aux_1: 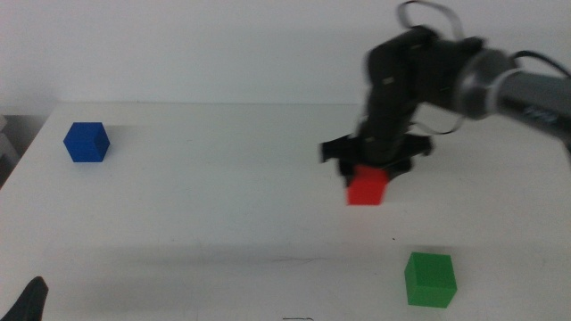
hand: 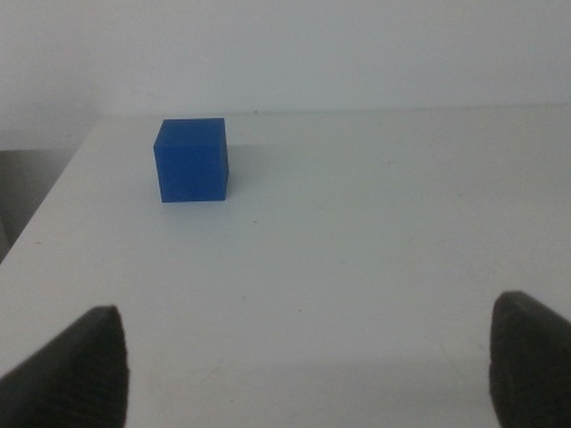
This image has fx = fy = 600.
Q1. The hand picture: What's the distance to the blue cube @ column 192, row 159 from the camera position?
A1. Roughly 47.1 centimetres.

